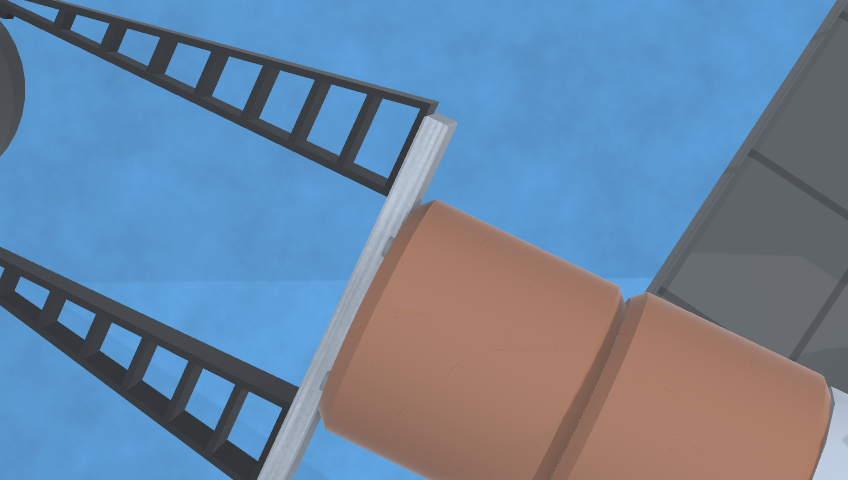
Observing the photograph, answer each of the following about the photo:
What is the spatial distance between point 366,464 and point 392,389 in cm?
115.7

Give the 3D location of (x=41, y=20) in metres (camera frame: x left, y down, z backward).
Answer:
(0.089, -0.051, -0.403)

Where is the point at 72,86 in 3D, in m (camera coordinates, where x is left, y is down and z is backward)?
(0.307, -0.134, -1.517)

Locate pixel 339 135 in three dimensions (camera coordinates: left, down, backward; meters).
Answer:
(0.074, -0.091, -1.517)

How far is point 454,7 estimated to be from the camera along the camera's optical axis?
1.52 m

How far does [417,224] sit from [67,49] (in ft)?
3.88

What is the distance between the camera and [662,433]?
36.9cm

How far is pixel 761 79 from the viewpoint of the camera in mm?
1517

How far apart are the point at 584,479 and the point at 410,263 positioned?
0.196ft

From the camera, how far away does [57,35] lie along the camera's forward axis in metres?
0.40

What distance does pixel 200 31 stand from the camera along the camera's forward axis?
1516 mm

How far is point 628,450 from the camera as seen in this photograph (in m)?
0.37

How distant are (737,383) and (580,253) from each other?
3.755ft

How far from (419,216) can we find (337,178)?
1.13m

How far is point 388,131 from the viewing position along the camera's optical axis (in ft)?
4.98

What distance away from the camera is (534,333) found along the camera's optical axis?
37.5 cm

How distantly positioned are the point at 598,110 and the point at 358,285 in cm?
114.3

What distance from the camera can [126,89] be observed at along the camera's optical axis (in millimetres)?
1517

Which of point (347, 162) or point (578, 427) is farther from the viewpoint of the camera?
point (347, 162)
